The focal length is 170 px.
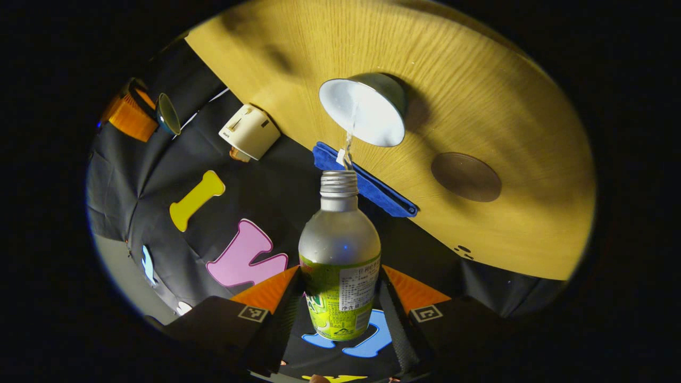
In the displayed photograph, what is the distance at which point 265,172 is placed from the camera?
0.548 meters

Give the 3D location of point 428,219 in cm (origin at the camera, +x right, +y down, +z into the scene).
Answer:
(25.6, 8.2, 44.4)

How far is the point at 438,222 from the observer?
427 mm

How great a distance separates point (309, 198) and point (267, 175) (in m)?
0.177

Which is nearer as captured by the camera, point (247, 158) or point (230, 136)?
point (230, 136)

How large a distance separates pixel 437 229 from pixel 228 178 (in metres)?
0.738

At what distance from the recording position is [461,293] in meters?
0.401

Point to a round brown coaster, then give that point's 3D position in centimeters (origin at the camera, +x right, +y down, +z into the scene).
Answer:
[466,176], at (18.0, -2.9, 19.4)

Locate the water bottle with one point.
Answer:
(339,255)

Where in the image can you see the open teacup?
[367, 109]

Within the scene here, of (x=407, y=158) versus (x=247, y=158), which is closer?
(x=407, y=158)

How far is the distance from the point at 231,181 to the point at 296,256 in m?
0.384

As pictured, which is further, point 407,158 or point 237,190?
point 237,190

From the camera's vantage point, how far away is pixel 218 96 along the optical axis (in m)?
0.417

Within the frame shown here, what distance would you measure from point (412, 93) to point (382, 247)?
0.448 metres

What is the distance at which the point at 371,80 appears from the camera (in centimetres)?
11.3

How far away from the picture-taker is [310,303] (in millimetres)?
110

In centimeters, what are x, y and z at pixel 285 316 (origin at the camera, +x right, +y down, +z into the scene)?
(-3.3, 8.2, 7.2)

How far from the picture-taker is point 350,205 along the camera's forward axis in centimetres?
11.1

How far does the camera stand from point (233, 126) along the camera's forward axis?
406mm
